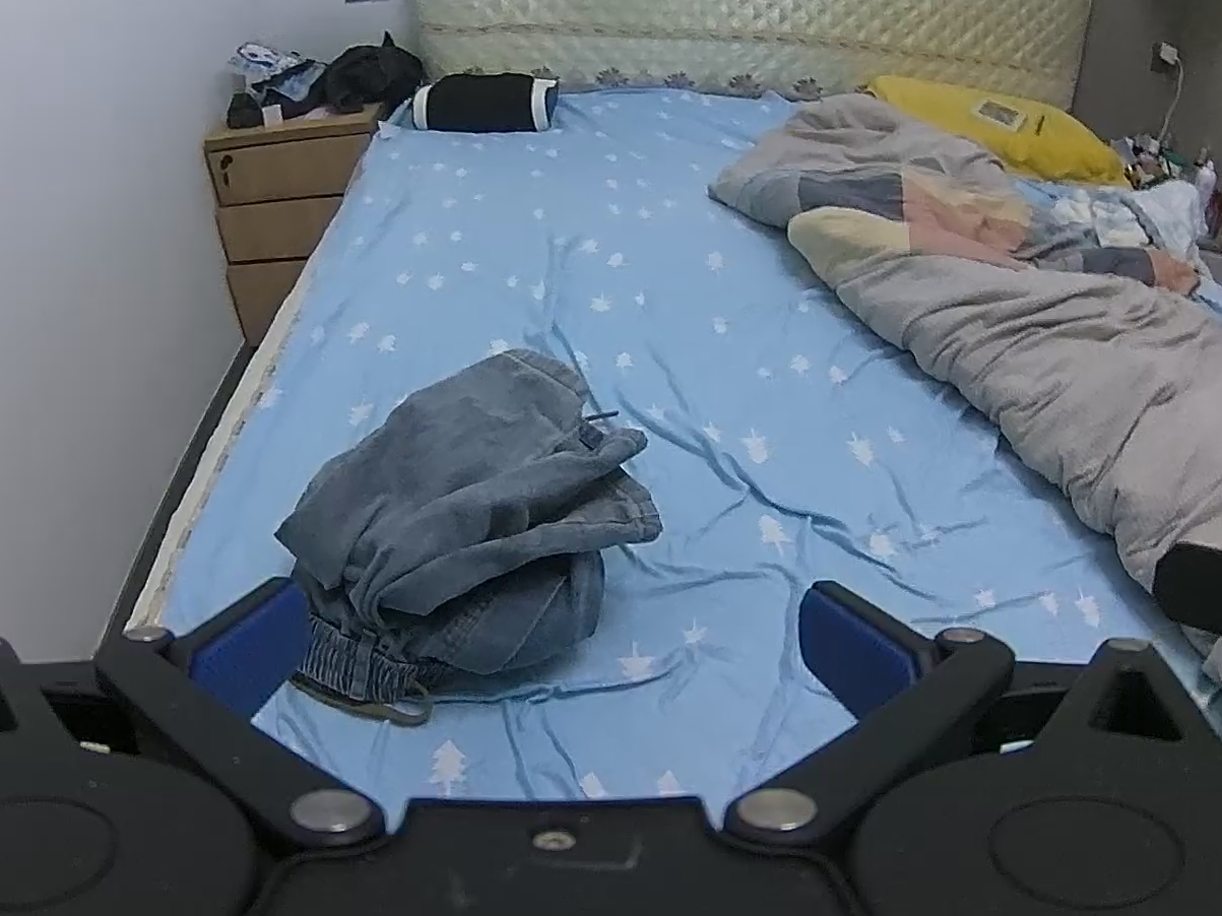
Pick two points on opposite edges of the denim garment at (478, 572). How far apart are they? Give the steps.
Physical span ≈ 21.5 cm
Endpoints: (367, 436), (552, 663)
Span in the image = √((552 - 367)² + (663 - 436)²) = 293 px
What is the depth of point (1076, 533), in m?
0.647
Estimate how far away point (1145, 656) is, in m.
0.079
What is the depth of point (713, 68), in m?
1.661
